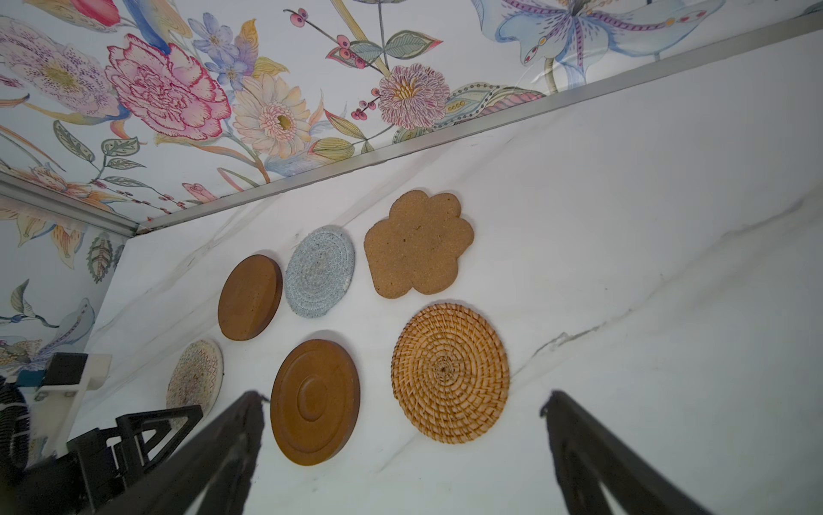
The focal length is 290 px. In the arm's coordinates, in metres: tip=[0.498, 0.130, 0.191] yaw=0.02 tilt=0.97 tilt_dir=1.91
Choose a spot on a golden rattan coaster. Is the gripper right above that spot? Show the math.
Golden rattan coaster: at (450, 363)
Going straight down, the gripper lands at: (489, 401)
Error right in the picture ≈ -0.030 m
Error up in the picture ≈ 0.028 m
Picture right, in the arm's axes = (cos(yaw), sin(yaw)) = (cos(0.02), sin(0.02)) = (1.000, 0.020)
Picture up, in the arm's axes = (-sin(yaw), cos(yaw)) = (-0.020, 1.000)
Move = error right * picture right + error up * picture up = -0.030 * (1.000, 0.020) + 0.028 * (-0.020, 1.000) = (-0.031, 0.027) m
Target = tip + move = (0.498, 0.130) + (-0.031, 0.027) = (0.467, 0.157) m
Length of the move = sqrt((-0.031)^2 + 0.027^2) = 0.041 m
Lined up (within 0.02 m)? 0.041 >= 0.02, so no
